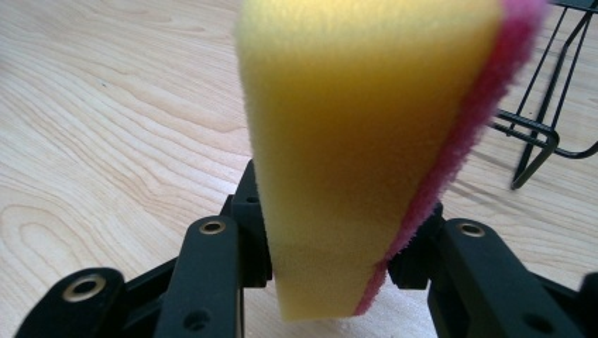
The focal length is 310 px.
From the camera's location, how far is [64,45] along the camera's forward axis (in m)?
0.309

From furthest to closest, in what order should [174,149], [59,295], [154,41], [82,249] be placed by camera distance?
[154,41] > [174,149] > [82,249] > [59,295]

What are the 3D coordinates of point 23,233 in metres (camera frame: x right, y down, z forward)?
(-0.153, 0.036, 0.169)

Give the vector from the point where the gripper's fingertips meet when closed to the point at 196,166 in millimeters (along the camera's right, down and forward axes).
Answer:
(-74, -8, 84)

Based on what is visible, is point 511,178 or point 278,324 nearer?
point 278,324

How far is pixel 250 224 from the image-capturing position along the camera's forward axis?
0.075m

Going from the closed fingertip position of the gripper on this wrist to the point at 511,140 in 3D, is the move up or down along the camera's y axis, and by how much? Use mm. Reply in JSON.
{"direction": "up", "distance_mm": 26}

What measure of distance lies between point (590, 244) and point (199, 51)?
315 millimetres

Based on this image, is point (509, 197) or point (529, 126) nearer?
point (529, 126)

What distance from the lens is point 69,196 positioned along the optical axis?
0.184 meters

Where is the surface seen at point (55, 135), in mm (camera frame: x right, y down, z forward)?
(-176, -24, 220)

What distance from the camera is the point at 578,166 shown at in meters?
0.186

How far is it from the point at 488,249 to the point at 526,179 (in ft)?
0.440

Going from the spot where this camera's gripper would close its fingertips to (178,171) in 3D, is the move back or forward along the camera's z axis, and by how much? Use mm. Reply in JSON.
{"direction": "forward", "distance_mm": 82}

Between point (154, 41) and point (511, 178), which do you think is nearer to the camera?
point (511, 178)

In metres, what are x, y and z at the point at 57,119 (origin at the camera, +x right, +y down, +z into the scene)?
(-0.185, -0.038, 0.233)

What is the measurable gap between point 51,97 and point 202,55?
0.129 meters

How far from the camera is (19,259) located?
0.522 ft

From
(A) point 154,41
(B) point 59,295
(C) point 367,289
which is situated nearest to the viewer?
(B) point 59,295

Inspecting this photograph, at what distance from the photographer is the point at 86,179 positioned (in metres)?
0.192

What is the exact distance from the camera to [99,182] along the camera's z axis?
191 millimetres

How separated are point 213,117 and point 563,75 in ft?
0.923

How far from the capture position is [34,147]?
214 millimetres

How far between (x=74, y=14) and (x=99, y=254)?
1.108ft

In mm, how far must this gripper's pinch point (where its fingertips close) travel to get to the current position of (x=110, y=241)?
126

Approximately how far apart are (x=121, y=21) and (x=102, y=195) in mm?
250

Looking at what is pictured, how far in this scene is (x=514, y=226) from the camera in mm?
162
